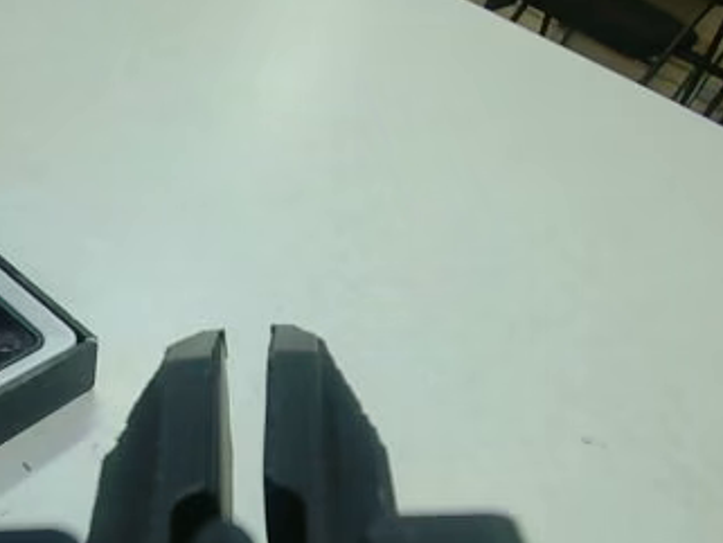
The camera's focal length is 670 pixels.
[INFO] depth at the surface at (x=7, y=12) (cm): 36.6
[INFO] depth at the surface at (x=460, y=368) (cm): 25.4
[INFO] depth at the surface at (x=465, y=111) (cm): 44.8
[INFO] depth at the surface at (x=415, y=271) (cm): 29.4
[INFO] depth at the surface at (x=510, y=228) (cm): 34.8
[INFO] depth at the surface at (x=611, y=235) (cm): 37.6
